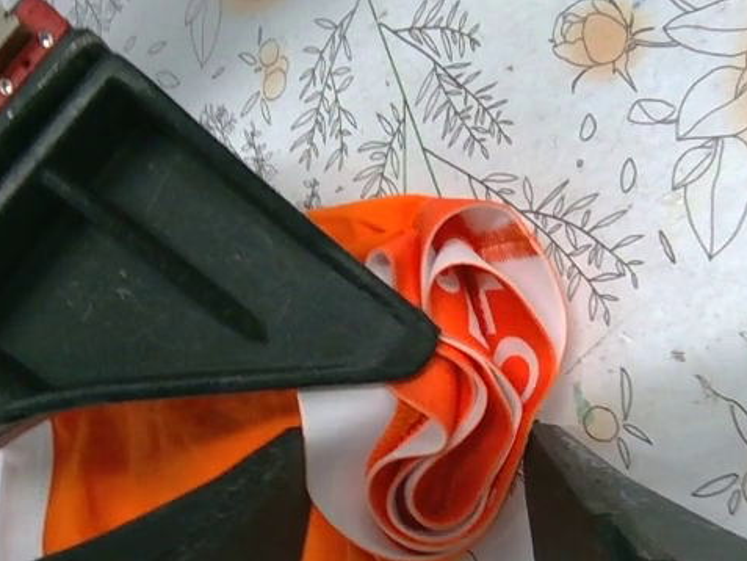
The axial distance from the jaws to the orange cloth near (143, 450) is 0.025 meters.
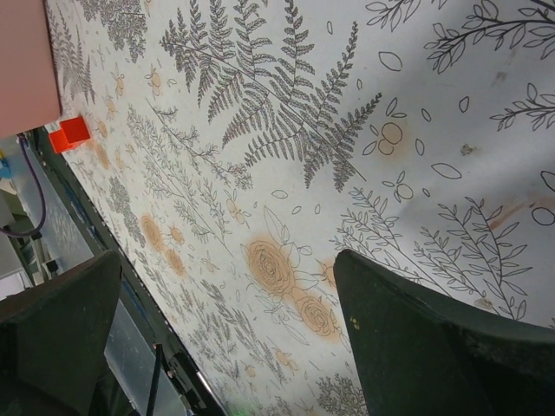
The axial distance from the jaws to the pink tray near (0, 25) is 0.283 meters.
